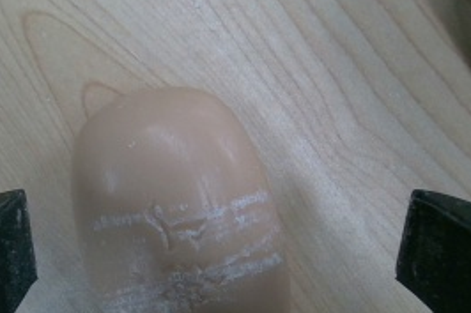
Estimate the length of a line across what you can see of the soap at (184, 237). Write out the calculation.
Real size ≈ 5.5 cm
Edges: (86, 267), (274, 211)
Apparent size = √((274 - 86)² + (267 - 211)²) = 196 px
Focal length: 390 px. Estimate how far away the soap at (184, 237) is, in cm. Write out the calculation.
Distance from the camera = focal length · real size / apparent size = 390 · 5.5 / 196 = 10.9 cm
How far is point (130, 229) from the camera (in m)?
0.102
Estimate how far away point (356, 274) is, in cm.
13.1
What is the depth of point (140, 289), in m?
0.103
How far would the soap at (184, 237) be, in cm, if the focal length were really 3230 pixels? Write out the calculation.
Distance from the camera = focal length · real size / apparent size = 3230 · 5.5 / 196 = 90.6 cm
